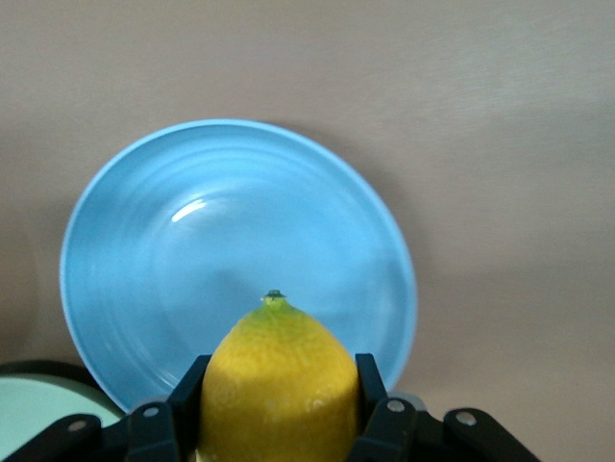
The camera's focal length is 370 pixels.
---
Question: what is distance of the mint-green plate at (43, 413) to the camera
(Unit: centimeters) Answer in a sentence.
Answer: The mint-green plate at (43, 413) is at a depth of 25.2 centimeters.

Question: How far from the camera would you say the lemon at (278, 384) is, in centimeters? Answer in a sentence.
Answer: Seen from the camera, the lemon at (278, 384) lies at a depth of 11.3 centimeters.

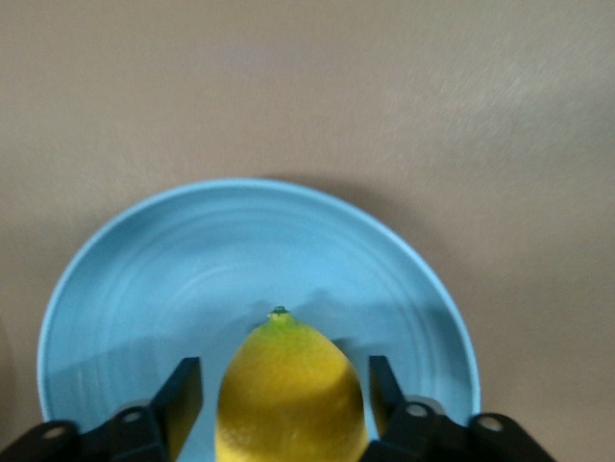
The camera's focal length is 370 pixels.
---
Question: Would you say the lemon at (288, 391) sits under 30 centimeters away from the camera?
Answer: Yes

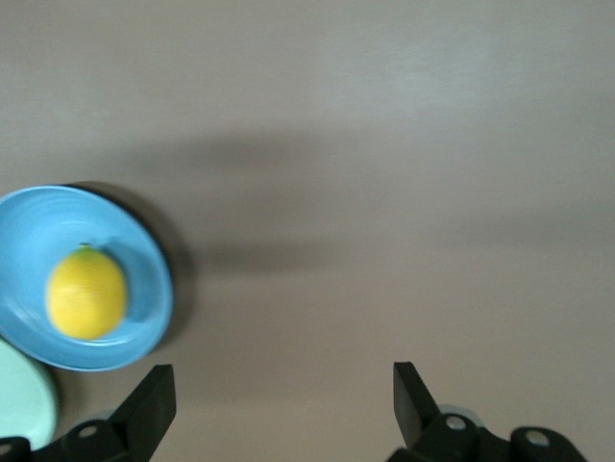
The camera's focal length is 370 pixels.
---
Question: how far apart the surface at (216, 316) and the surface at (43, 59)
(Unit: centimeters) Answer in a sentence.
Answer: The surface at (216, 316) and the surface at (43, 59) are 28.4 centimeters apart.

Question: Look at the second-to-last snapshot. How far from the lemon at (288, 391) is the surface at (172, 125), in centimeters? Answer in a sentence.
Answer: The vector from the surface at (172, 125) to the lemon at (288, 391) has a length of 12.7 centimeters.

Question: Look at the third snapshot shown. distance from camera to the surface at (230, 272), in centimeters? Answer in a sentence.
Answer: The z-distance from the camera to the surface at (230, 272) is 37.5 centimeters.

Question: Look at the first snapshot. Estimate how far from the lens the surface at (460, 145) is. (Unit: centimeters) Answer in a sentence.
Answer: Measured from the camera, the surface at (460, 145) is 19.7 centimeters away.

